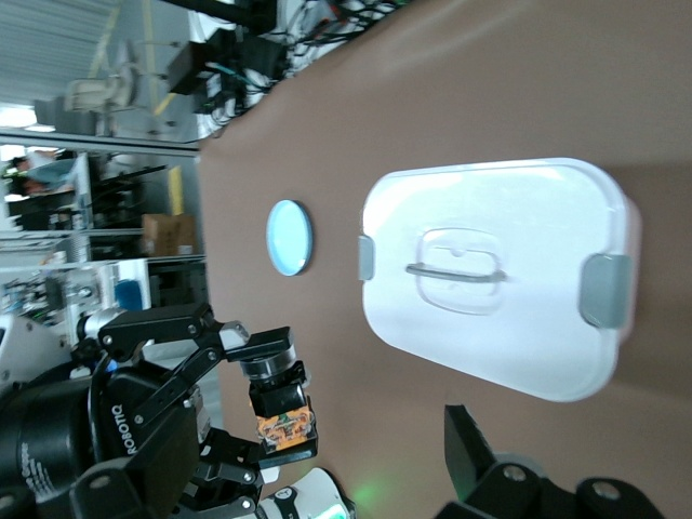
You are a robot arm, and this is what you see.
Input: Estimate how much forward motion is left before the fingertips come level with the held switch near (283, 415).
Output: About 0.100 m, forward only.
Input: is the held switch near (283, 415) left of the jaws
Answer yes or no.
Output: Yes
